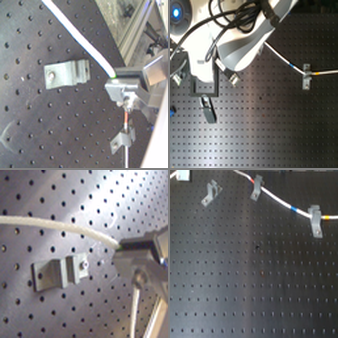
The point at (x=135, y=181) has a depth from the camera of 346 millimetres.
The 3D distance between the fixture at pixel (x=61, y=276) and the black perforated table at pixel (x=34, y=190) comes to 97 millimetres.
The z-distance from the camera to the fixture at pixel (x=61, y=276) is 205 millimetres.
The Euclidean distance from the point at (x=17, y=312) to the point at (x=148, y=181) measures 379 millimetres.
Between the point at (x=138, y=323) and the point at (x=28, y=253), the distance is 278 millimetres.
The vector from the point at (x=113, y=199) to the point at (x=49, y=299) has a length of 184 millimetres.
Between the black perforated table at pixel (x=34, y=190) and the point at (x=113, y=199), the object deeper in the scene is the point at (x=113, y=199).
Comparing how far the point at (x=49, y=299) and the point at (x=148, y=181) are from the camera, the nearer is the point at (x=49, y=299).
